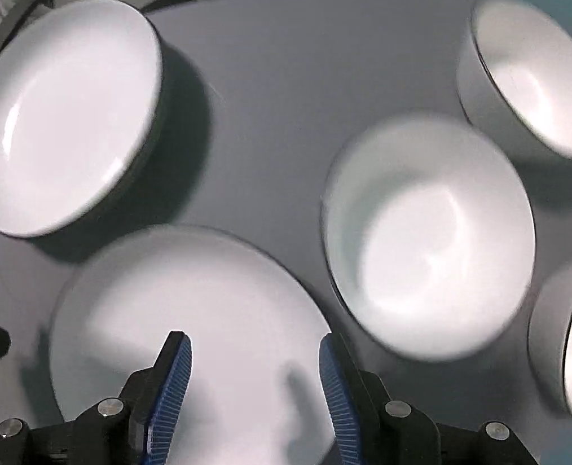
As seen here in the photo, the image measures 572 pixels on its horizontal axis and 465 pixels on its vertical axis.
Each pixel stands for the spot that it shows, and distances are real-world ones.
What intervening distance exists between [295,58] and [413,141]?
0.304ft

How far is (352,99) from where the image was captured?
0.655 ft

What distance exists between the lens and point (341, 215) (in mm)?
180

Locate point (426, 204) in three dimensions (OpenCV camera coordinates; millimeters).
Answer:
(79, -16, 185)

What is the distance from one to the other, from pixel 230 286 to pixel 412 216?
0.108m

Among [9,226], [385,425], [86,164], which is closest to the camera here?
[385,425]

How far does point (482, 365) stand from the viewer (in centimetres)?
18.7

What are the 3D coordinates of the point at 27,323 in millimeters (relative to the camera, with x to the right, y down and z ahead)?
(-183, 62, 191)

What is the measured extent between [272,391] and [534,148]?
20.3cm

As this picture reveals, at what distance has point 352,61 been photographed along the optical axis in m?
0.202

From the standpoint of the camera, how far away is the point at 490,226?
0.178 meters

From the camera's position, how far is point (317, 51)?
20.3cm

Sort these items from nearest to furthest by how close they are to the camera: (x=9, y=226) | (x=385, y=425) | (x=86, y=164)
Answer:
(x=385, y=425) < (x=9, y=226) < (x=86, y=164)

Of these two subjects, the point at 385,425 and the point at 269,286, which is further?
the point at 269,286

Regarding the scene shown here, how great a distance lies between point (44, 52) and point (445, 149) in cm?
27.0

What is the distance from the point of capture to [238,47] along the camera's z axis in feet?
0.667

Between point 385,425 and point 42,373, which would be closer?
point 385,425

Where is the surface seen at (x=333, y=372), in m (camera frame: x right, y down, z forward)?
(0.014, 0.038, 0.091)

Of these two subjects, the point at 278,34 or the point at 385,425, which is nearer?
the point at 385,425

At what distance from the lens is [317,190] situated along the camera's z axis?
19.6 cm

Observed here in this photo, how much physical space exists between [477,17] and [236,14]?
158 mm

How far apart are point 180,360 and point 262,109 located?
0.509 ft

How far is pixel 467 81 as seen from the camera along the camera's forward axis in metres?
0.172
